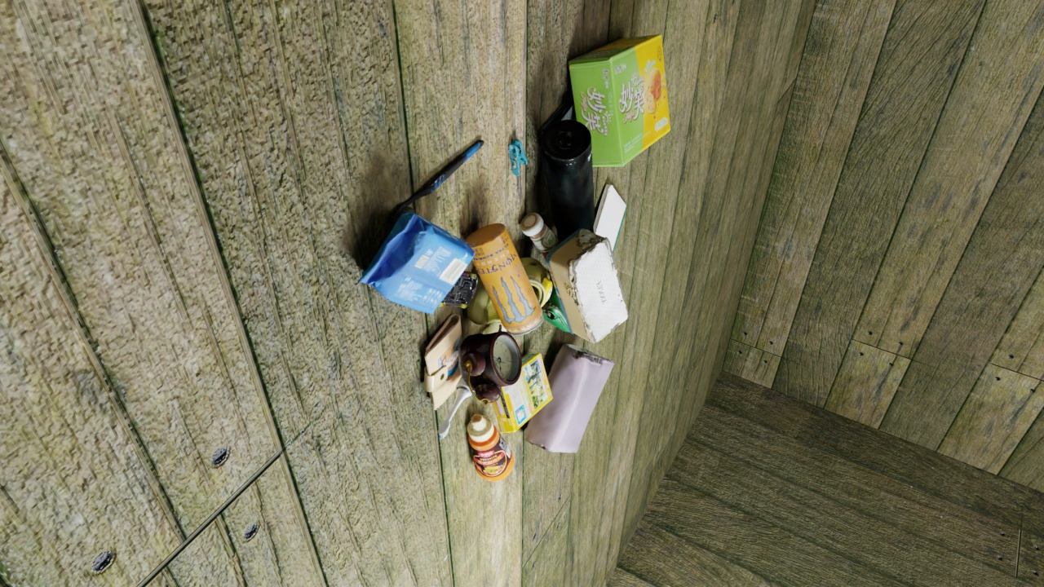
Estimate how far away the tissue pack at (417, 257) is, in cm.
82.2
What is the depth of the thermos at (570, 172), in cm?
110.3
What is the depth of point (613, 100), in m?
1.104
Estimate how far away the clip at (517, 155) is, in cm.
100.5
